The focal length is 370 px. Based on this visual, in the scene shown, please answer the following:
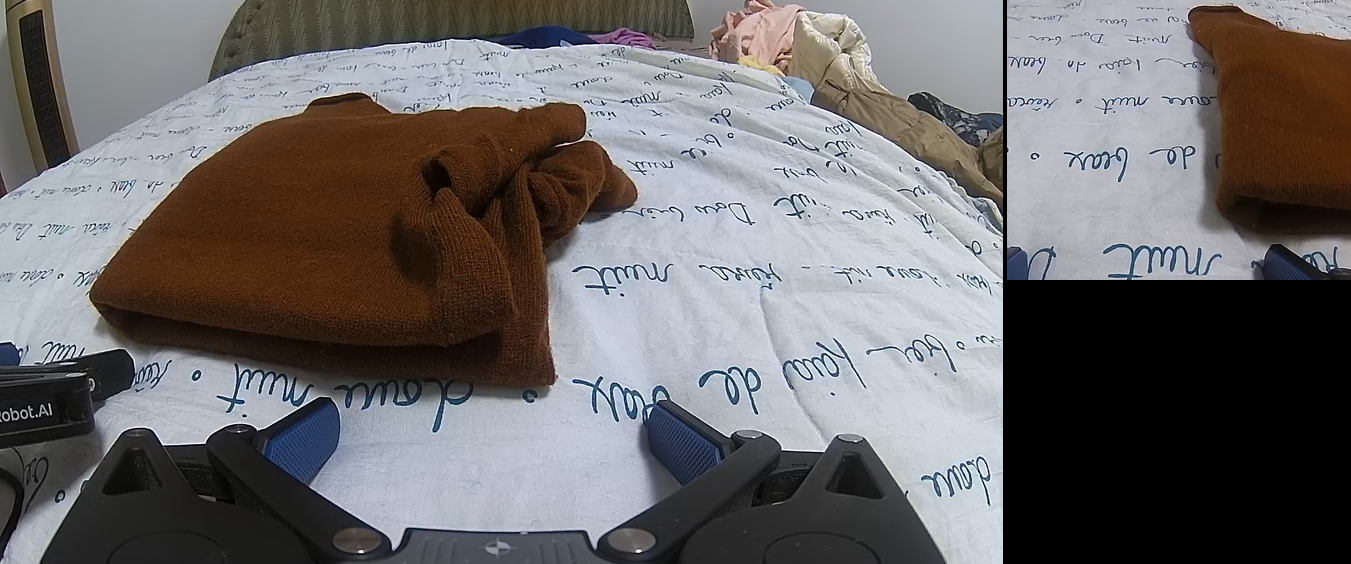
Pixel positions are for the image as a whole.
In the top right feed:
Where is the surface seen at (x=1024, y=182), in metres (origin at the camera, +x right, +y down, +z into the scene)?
(-0.078, 0.021, 0.173)

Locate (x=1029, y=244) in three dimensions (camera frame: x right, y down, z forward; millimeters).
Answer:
(-63, 44, 141)

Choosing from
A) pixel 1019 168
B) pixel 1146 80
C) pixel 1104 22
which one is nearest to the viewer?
pixel 1019 168

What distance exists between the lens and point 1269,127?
0.17m

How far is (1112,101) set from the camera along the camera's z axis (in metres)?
0.25

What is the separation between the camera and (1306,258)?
14.6 centimetres

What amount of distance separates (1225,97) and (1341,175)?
0.08 m

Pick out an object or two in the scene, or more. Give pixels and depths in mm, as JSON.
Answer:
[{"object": "brown knit sweater", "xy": [1348, 126], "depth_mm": 175}]

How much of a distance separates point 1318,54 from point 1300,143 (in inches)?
4.32

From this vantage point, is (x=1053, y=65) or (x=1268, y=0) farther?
(x=1268, y=0)

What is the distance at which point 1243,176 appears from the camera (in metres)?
0.15

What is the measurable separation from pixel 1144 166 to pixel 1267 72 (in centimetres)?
8.8

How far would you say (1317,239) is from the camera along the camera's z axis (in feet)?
0.50

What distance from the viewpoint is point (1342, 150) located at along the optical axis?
6.25 inches

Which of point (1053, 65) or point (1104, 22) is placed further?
point (1104, 22)

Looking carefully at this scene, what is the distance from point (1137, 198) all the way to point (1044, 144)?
0.07 metres

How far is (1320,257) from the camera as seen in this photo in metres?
0.15

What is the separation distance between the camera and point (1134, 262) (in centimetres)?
13.7
